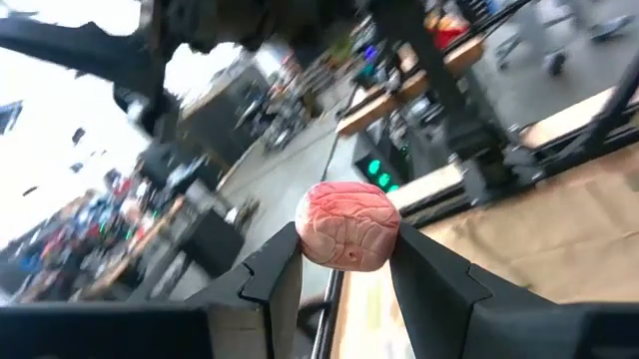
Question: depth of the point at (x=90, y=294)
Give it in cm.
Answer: about 325.4 cm

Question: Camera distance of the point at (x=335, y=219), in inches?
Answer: about 3.8 in

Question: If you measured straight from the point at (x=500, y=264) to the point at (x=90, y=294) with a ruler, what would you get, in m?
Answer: about 3.947 m

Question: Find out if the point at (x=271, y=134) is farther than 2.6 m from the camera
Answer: yes

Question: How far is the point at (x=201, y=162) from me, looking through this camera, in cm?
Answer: about 468.1 cm

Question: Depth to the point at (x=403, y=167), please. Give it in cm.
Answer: about 249.7 cm

